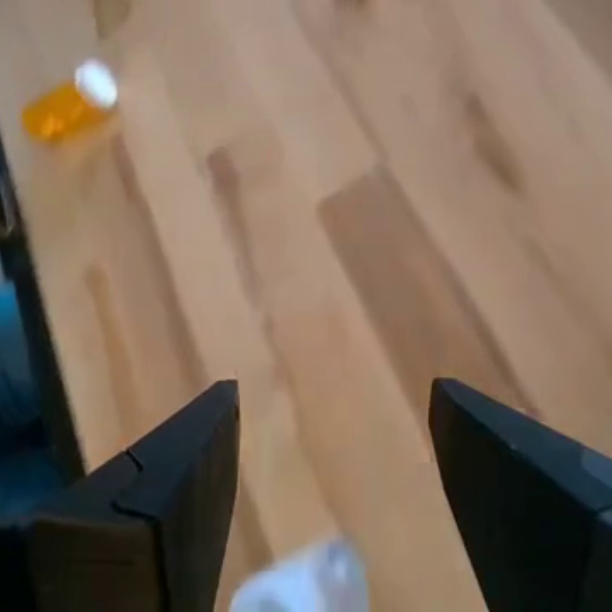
### Is the target, the pale yellow medicine bottle, left or right of where the fingers are? Format: JSON
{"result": "left"}

### Estimate the camera's range to the pale yellow medicine bottle. Report lengths in millimeters. Format: JSON
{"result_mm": 347}

### Check: the white cap at x=97, y=85 lies to the left of the end effector? Format: JSON
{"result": true}

